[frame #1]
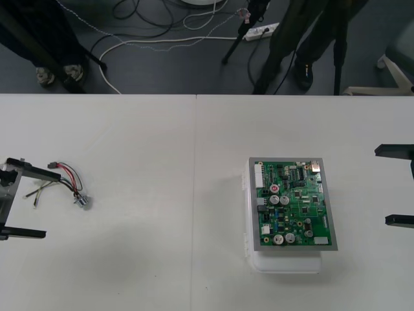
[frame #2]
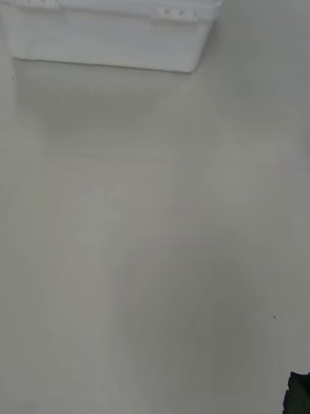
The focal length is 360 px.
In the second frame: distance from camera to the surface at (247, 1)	22.3 inches
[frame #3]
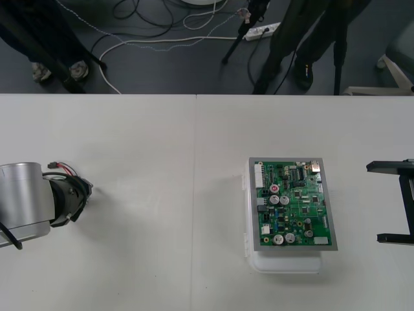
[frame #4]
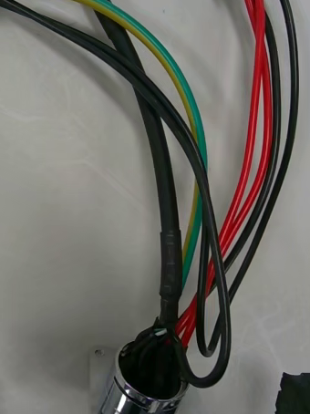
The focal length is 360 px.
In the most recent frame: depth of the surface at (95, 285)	4.3 inches
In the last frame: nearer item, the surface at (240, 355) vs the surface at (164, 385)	the surface at (164, 385)
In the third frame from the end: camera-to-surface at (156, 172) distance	15.7 inches
